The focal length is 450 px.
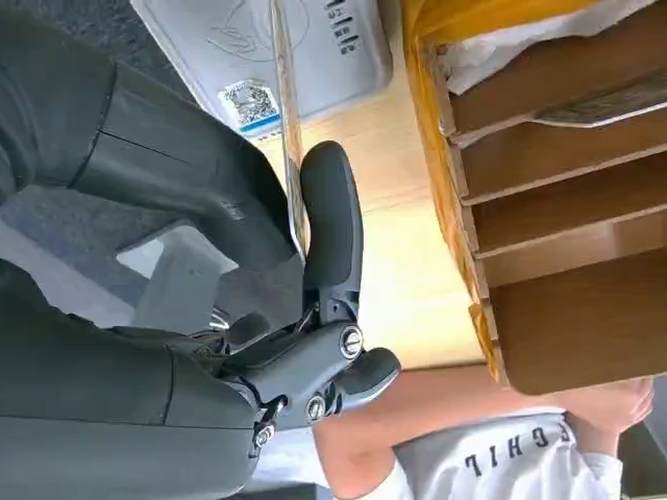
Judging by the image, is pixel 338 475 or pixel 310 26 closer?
pixel 310 26

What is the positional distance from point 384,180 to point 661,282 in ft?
0.524

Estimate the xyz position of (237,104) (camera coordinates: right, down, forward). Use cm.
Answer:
(-4.5, -6.7, 20.5)

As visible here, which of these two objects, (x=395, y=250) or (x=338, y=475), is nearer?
(x=395, y=250)

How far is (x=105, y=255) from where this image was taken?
1.511 meters

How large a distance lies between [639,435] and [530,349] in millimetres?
2583

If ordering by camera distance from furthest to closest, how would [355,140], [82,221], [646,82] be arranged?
[82,221] > [355,140] > [646,82]

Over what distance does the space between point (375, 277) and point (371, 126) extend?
0.156 m

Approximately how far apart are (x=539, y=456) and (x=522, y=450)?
3.1cm

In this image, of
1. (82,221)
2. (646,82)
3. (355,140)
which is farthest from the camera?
(82,221)

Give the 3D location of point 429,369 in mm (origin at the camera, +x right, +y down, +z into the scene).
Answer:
(117, 146, 558)

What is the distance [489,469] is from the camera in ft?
2.401

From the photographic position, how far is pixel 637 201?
185 millimetres

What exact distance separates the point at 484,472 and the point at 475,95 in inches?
28.03

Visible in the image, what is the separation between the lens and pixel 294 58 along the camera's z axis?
192 millimetres

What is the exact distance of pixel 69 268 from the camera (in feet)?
5.067

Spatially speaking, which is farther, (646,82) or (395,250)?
(395,250)

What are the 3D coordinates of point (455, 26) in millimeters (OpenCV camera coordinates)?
(43, -78, 160)

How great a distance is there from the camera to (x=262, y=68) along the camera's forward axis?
0.634 ft

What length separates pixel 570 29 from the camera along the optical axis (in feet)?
0.538

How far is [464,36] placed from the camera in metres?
0.158

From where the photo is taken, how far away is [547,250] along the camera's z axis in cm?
24.8

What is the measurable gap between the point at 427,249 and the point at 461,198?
0.609ft
